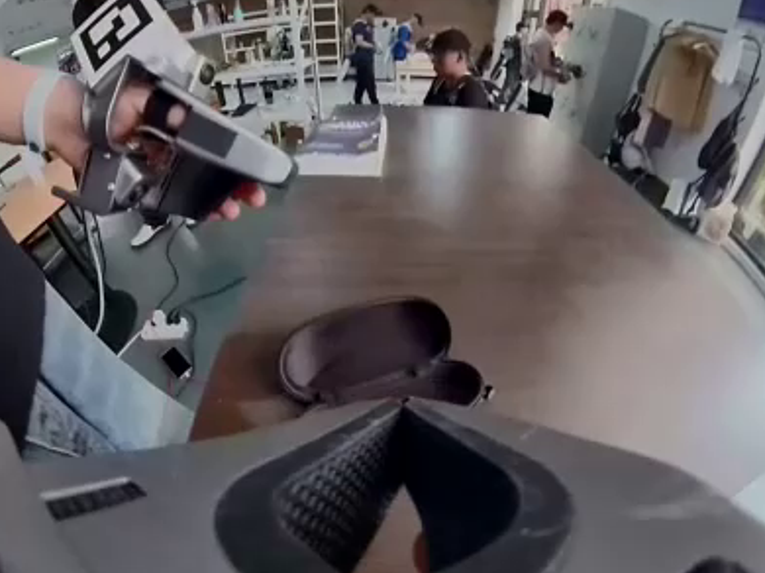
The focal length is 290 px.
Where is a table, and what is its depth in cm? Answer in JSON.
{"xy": [458, 218], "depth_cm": 49.0}
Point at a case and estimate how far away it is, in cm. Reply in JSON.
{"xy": [369, 352], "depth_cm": 29.3}
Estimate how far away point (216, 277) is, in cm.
144.5
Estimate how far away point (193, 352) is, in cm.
110.2
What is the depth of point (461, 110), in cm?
100.2
